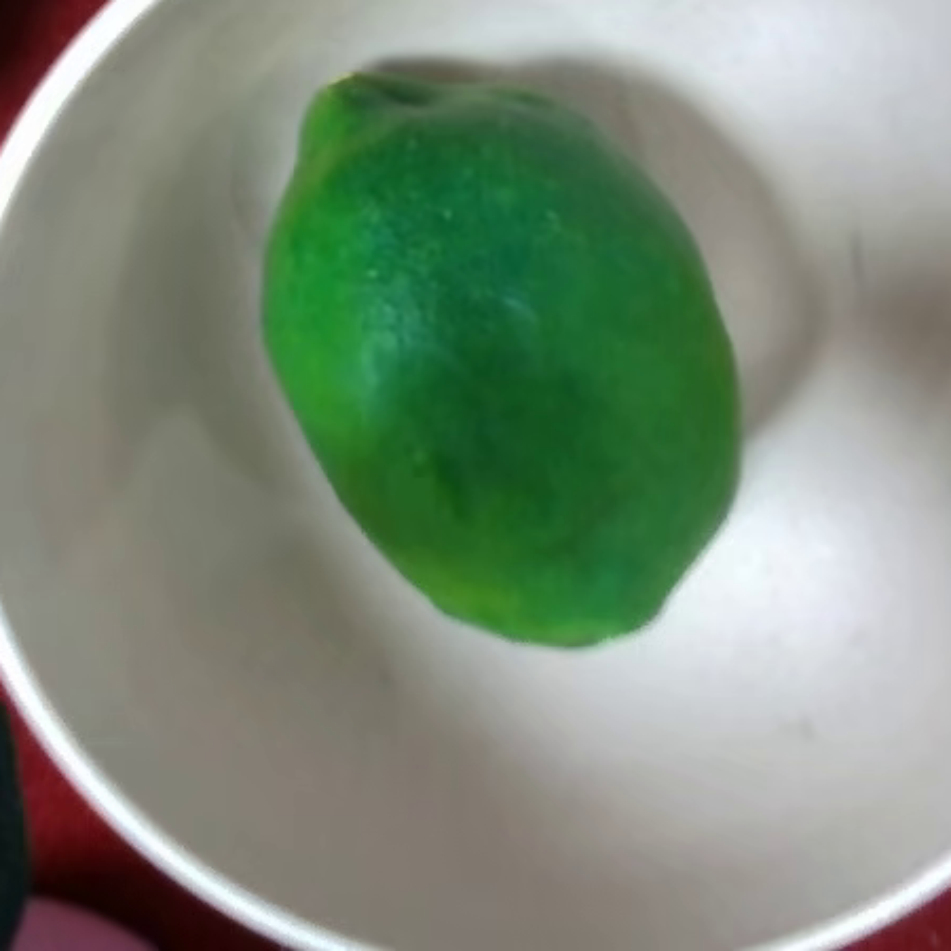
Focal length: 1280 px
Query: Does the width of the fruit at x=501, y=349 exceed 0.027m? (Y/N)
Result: Y
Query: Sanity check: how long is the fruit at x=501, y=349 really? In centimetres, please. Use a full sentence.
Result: The length of the fruit at x=501, y=349 is about 9.2cm.
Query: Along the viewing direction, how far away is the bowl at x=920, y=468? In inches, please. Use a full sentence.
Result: The camera is separated from the bowl at x=920, y=468 by 8.3in.
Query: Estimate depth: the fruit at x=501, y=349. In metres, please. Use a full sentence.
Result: In this image, the depth of the fruit at x=501, y=349 is roughly 0.162m.
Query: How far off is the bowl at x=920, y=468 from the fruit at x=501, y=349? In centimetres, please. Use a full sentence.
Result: The straight-line distance between the fruit at x=501, y=349 and the bowl at x=920, y=468 is 8.6cm.
